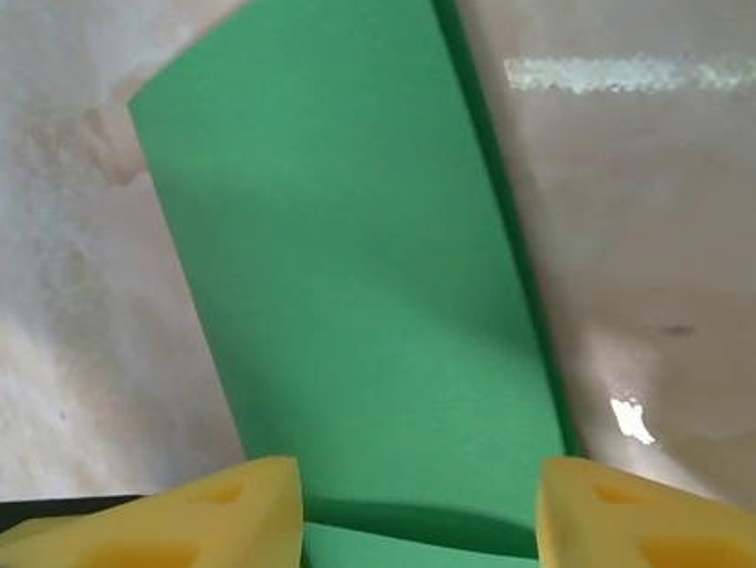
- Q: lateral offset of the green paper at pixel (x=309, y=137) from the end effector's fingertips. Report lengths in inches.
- Left: 0.8 inches.
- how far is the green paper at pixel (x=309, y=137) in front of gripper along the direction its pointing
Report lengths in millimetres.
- 56 millimetres.
